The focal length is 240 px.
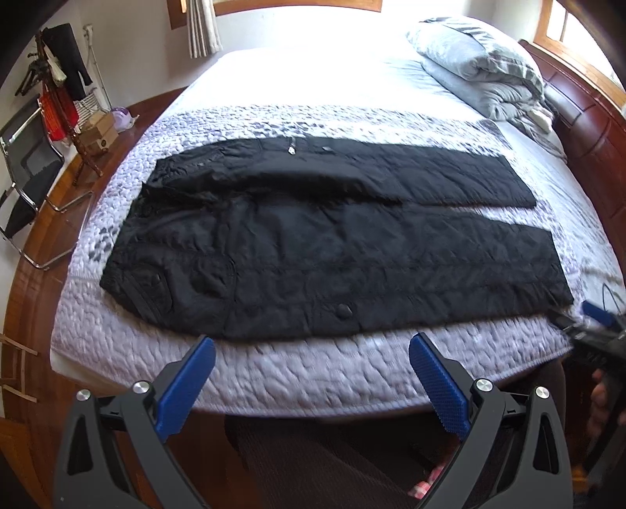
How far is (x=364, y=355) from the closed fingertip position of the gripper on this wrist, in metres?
0.19

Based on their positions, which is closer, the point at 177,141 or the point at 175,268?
the point at 175,268

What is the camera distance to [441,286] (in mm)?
323

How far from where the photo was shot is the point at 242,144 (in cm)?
48.5

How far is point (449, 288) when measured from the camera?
321mm

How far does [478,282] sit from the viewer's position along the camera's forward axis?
32.4 cm

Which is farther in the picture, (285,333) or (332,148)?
(332,148)

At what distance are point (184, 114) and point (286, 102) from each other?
376mm

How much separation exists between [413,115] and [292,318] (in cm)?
79.6

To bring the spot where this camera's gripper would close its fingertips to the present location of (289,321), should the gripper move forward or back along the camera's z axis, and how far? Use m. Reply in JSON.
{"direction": "forward", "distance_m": 0.162}

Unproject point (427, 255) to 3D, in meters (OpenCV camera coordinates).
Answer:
(0.180, -0.016, 0.346)

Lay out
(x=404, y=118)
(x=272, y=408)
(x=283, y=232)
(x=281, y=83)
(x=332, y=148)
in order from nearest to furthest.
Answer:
1. (x=272, y=408)
2. (x=283, y=232)
3. (x=332, y=148)
4. (x=404, y=118)
5. (x=281, y=83)

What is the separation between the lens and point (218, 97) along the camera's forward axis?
2.373ft

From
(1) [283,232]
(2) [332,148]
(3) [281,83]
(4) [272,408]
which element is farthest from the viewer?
(3) [281,83]

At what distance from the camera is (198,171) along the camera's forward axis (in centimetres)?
39.6

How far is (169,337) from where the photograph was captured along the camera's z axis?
294 mm

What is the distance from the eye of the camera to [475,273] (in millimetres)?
330

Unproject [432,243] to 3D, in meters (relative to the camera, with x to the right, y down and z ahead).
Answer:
(0.197, -0.037, 0.357)

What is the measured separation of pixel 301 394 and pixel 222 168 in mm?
391

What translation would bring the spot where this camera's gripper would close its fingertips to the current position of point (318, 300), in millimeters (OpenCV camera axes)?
(8, 9, 178)

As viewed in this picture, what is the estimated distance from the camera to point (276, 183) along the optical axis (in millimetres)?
383

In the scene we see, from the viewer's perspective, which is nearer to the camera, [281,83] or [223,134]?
[223,134]

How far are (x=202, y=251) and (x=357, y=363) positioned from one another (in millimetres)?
258

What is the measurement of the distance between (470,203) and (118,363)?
0.71m

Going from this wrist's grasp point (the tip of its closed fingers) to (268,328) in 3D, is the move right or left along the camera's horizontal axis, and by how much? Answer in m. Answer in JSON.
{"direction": "left", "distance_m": 0.053}

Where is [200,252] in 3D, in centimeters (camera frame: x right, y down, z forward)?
(-15.6, -1.9, 31.4)

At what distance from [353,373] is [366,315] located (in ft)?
0.26
